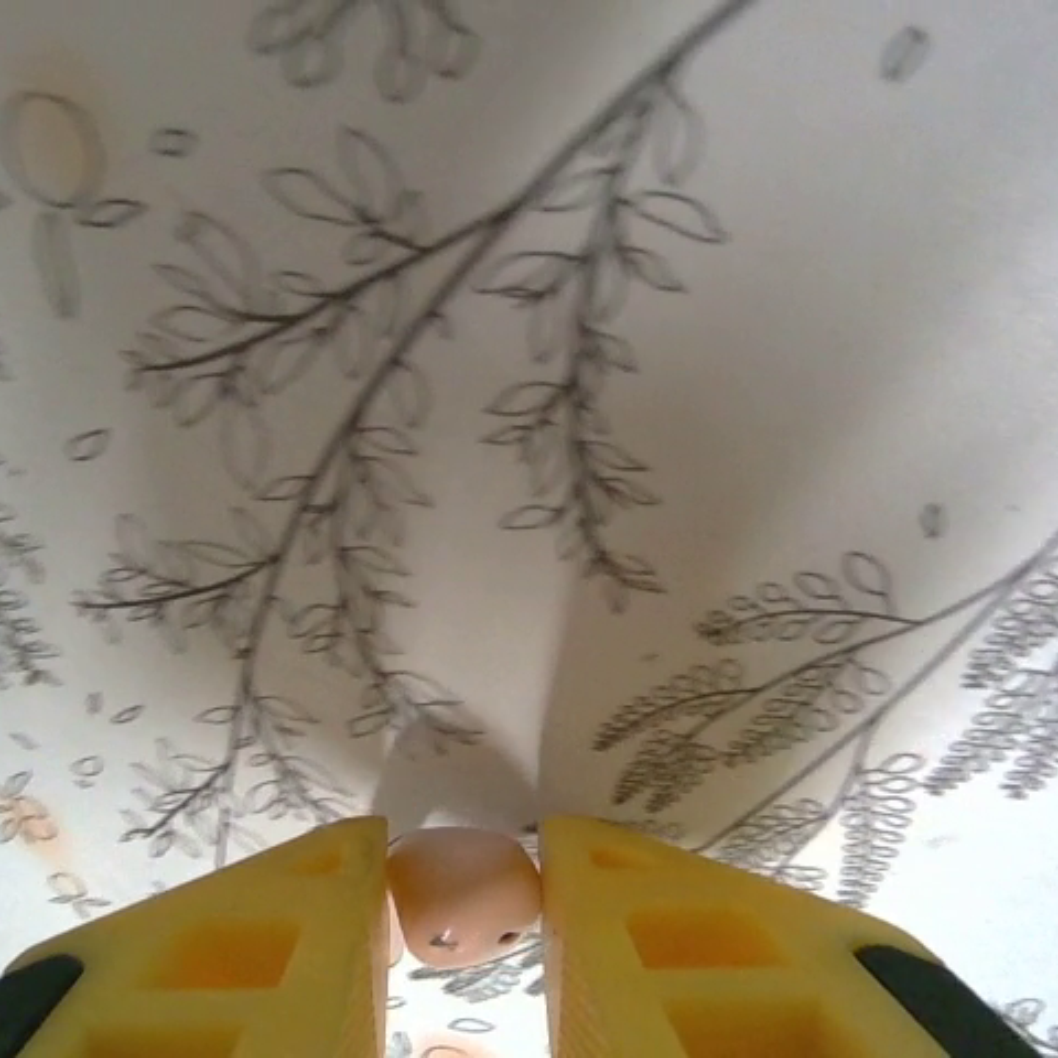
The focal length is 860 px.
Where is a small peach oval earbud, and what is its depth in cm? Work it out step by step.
Location: (463, 887)
Endpoints: (448, 827), (484, 958)
Size in pixels = √((484 - 448)² + (958 - 827)²) = 136 px
True size ≈ 1.5 cm
Depth = focal length × true size / size in pixels = 860 × 1.5 / 136 = 9.5 cm
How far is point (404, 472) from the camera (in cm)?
7.9
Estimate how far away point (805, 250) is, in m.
0.061
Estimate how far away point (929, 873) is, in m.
0.087
